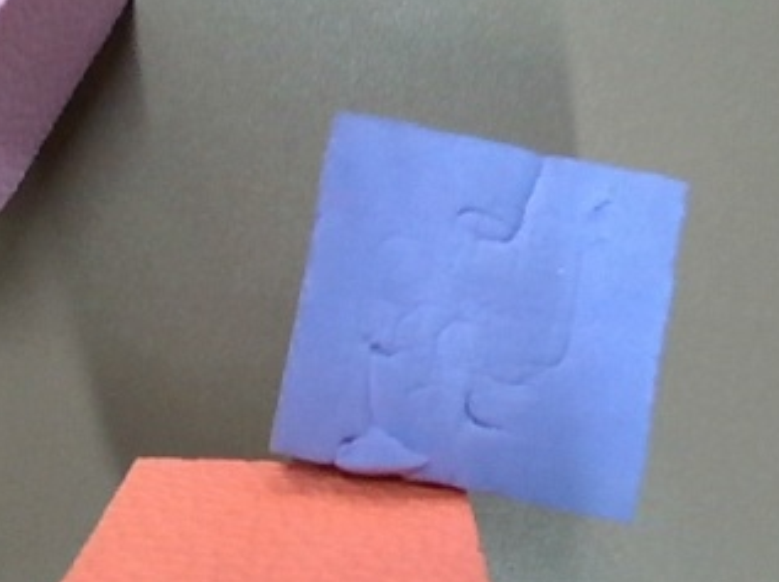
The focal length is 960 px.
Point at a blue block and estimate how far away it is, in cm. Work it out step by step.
Location: (477, 337)
Endpoints: (306, 283), (659, 351)
Apparent size = √((659 − 306)² + (351 − 283)²) = 359 px
Real size ≈ 5.9 cm
Distance from the camera = focal length × real size ÷ apparent size = 960 × 5.9 ÷ 359 = 15.8 cm
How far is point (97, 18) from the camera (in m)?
0.202
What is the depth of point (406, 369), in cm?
15.7
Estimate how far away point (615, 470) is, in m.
0.157
